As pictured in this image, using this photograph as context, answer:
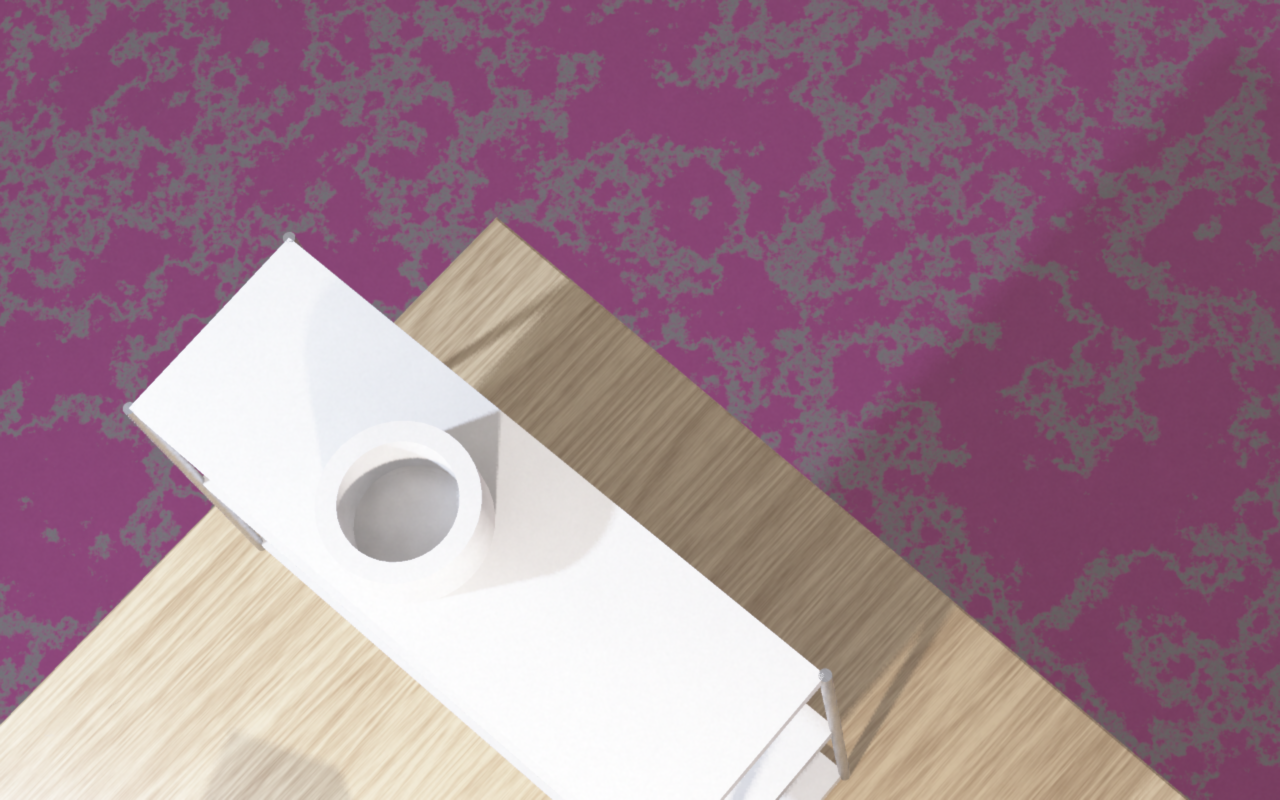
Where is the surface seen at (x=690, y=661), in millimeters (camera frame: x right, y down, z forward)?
(30, 157, 1472)

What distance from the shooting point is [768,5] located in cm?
302.8

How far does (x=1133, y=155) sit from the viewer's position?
2909 millimetres

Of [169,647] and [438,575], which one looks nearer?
[438,575]

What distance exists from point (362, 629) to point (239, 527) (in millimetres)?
119

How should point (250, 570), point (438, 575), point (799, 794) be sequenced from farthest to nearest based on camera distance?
point (250, 570) > point (799, 794) > point (438, 575)

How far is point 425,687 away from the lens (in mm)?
1812

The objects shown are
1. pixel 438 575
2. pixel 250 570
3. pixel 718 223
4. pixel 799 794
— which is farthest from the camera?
pixel 718 223

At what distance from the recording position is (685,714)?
1.462 meters

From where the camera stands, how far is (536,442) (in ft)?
5.016

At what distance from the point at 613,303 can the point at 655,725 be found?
1.494m

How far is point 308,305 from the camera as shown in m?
1.577

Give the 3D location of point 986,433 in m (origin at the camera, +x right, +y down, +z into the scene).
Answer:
(0.398, 0.039, 2.818)

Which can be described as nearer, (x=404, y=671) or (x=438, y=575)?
(x=438, y=575)

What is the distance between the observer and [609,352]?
189.6 cm

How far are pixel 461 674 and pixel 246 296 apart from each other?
292 millimetres

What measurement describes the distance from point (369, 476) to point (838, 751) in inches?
15.18

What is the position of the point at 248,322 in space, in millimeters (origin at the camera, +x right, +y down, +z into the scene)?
(-252, -50, 1578)

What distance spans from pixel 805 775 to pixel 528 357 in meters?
0.393

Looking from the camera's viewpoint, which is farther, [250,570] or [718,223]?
[718,223]

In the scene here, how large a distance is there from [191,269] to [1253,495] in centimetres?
129.1

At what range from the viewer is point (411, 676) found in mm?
1828

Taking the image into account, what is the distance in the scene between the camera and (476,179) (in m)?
2.997
